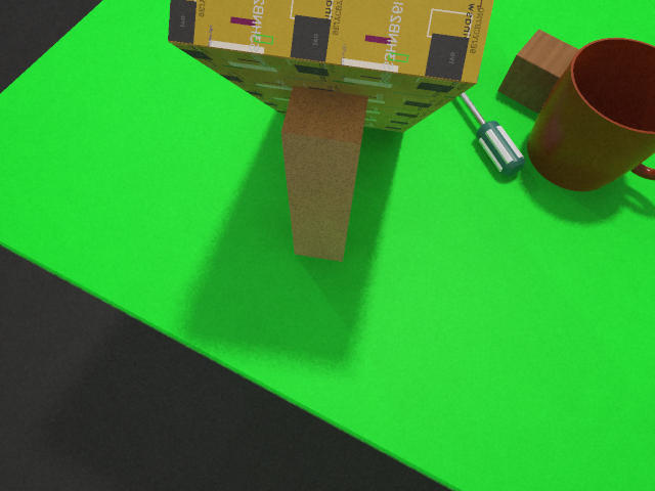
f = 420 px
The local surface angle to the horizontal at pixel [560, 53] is 0°.
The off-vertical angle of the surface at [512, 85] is 0°.
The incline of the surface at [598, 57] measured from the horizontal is 89°.
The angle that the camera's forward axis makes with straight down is 24°.
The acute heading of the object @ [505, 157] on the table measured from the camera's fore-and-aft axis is 26°.
